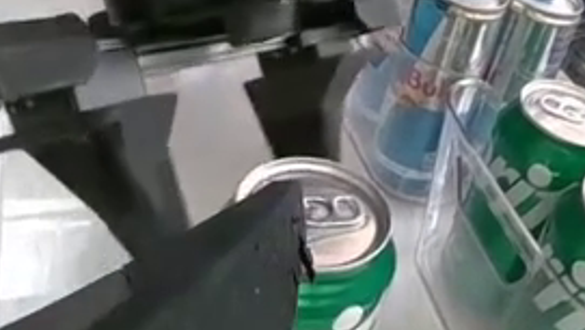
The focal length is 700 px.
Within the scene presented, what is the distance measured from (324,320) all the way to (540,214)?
128 mm

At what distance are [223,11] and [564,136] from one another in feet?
0.54

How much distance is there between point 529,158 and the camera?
31.0 centimetres

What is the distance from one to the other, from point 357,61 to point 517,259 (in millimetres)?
114

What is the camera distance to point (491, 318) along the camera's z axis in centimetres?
32.9

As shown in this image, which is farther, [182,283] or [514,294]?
[514,294]

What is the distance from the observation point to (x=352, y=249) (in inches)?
9.55

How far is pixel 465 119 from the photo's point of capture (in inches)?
14.98

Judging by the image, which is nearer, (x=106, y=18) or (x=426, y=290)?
(x=106, y=18)

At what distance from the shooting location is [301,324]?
23.5 cm

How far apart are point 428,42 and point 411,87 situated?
0.103 feet

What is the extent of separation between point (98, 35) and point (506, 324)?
0.686 feet

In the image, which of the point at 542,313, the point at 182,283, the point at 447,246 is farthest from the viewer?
the point at 447,246

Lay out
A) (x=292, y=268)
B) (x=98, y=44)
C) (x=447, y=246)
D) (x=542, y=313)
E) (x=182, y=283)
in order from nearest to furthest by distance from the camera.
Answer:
1. (x=182, y=283)
2. (x=292, y=268)
3. (x=98, y=44)
4. (x=542, y=313)
5. (x=447, y=246)

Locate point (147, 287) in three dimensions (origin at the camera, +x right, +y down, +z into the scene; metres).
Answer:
(-0.014, 0.012, 0.077)

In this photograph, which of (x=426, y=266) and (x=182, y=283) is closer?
(x=182, y=283)

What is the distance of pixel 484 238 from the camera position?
1.076 ft

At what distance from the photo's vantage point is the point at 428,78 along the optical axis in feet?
1.32

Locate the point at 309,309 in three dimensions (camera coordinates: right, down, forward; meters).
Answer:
(0.007, 0.046, 0.234)

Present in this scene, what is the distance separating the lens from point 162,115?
0.797 feet

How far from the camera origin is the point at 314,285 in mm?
234

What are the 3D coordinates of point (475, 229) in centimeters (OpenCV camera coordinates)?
(8.9, 3.2, 33.5)

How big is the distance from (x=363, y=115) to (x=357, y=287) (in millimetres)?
248
